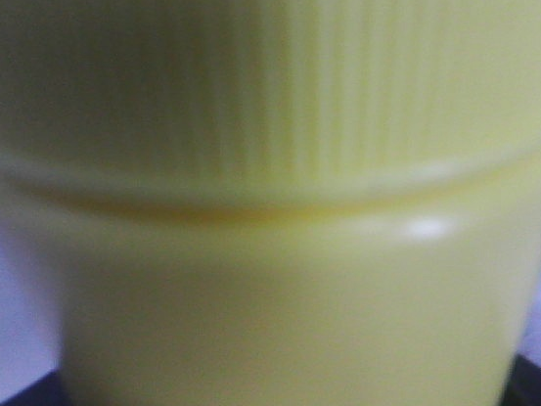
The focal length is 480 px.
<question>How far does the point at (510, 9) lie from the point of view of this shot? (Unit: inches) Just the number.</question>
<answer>4.1</answer>
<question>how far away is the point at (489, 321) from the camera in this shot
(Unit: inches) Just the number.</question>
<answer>4.9</answer>
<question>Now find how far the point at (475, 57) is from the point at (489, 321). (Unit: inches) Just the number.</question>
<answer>2.6</answer>
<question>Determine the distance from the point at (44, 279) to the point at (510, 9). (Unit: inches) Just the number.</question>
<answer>4.5</answer>
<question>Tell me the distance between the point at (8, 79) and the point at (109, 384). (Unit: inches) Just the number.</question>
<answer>2.4</answer>
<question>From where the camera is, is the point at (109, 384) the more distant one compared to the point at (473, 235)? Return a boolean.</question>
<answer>false</answer>
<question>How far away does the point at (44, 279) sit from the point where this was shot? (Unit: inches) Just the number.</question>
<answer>4.0</answer>
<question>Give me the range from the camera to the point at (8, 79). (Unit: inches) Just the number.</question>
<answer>3.6</answer>
